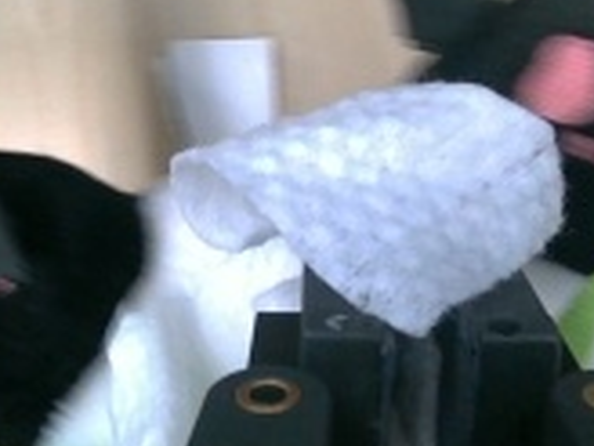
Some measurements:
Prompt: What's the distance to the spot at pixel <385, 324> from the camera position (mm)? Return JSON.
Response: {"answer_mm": 82}

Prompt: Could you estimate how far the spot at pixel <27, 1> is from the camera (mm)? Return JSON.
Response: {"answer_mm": 277}

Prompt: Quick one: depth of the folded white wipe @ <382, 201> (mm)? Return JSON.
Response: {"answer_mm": 92}

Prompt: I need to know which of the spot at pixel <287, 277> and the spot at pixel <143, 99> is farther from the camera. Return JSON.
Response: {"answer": "spot at pixel <143, 99>"}

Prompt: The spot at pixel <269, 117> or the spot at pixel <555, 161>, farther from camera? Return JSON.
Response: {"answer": "spot at pixel <269, 117>"}

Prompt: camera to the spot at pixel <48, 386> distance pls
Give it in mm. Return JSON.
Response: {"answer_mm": 123}

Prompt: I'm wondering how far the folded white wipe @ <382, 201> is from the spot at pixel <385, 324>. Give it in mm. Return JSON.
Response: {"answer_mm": 16}

